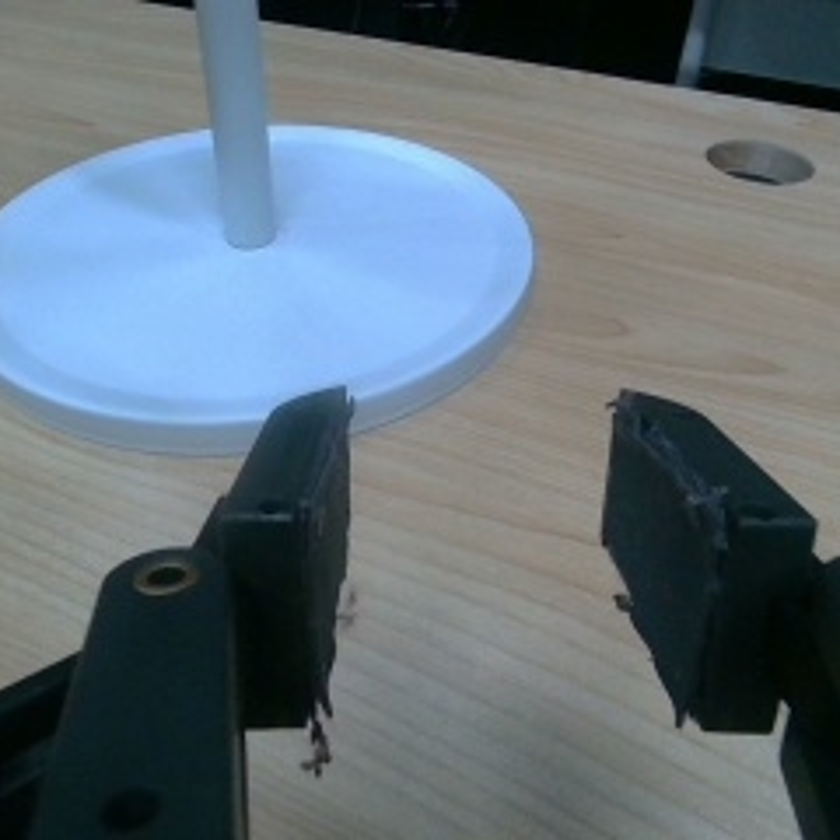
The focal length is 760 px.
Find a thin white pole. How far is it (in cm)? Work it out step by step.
Location: (236, 124)
Opposite edges: (211, 126), (267, 120)
Size in the image = √((267 - 211)² + (126 - 120)²) = 56 px
Physical size ≈ 1.9 cm
Distance = focal length · physical size / size in the image = 760 · 1.9 / 56 = 25.8 cm
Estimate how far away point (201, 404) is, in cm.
21.8
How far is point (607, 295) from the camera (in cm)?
28.0
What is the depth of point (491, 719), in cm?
16.1
